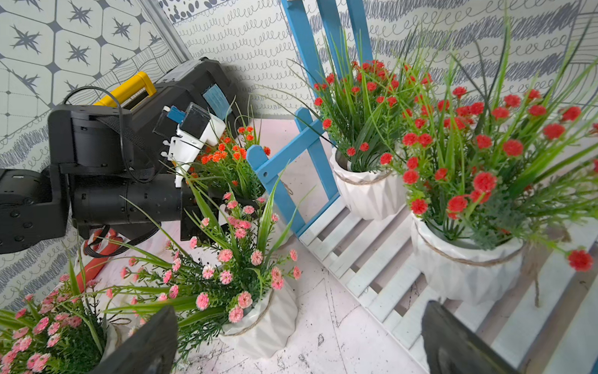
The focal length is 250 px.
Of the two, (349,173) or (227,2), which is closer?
(349,173)

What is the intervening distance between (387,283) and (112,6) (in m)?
0.799

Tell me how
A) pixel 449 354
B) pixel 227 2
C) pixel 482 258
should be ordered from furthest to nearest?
pixel 227 2, pixel 482 258, pixel 449 354

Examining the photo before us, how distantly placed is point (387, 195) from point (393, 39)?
259 millimetres

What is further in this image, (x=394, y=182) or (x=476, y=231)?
(x=394, y=182)

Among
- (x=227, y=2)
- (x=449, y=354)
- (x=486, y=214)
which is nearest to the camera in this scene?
(x=449, y=354)

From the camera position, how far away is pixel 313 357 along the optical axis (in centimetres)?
28.3

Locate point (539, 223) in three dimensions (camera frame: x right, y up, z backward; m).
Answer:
(0.157, -0.022, -0.167)

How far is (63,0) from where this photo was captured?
0.512m

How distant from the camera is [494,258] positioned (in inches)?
7.58

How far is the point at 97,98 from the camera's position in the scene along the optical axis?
58.9cm

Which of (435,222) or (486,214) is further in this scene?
(435,222)

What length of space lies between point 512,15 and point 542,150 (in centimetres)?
27.9

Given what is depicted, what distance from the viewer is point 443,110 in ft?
0.588

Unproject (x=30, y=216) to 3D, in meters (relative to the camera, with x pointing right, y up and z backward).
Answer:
(-0.246, -0.024, -0.229)

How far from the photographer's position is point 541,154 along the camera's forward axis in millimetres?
148

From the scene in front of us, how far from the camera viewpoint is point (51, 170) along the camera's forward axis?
24.1cm

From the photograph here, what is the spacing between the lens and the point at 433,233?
0.219 m

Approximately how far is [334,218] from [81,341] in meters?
0.313

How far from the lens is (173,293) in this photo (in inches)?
8.32

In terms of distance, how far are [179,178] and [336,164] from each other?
0.190 metres

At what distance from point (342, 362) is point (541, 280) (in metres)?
0.201

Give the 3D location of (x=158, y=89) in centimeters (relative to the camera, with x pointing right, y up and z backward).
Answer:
(-32.1, 20.9, -56.3)
